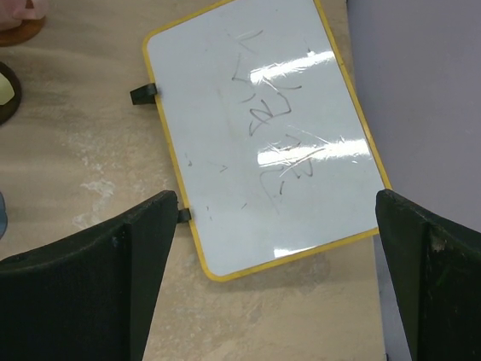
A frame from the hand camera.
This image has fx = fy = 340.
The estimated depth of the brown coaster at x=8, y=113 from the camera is 13.6 inches.
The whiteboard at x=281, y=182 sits 13.8 inches from the camera.
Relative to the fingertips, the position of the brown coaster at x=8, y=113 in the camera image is higher.
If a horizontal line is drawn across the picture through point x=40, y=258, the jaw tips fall above it.
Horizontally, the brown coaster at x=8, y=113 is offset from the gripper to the left.
